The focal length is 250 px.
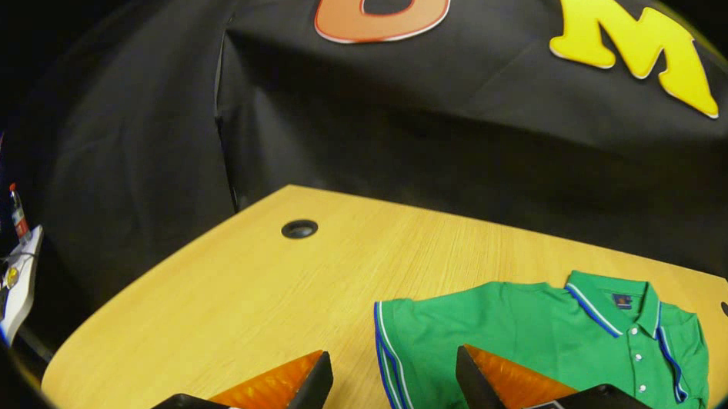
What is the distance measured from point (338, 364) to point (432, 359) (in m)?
0.077

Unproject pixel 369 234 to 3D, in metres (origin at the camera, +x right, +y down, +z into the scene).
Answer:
(0.007, 0.047, 0.345)

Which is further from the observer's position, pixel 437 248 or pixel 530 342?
pixel 437 248

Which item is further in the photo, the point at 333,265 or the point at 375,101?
the point at 375,101

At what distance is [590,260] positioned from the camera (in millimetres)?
240

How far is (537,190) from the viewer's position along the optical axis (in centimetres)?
30.3

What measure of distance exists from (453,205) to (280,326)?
0.329 metres

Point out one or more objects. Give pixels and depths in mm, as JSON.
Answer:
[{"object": "wooden table", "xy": [232, 297], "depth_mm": 234}]

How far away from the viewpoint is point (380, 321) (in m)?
0.197

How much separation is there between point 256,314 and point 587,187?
470mm

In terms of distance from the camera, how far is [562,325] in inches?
5.99

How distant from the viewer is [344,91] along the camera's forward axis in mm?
385

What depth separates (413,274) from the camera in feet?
0.861

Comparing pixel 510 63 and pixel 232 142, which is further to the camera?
pixel 232 142

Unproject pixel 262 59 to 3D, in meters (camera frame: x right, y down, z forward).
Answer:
(-0.231, -0.355, 0.415)

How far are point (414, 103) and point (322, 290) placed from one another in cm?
31.1

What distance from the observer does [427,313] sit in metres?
0.202

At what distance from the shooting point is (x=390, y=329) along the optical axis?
0.613ft
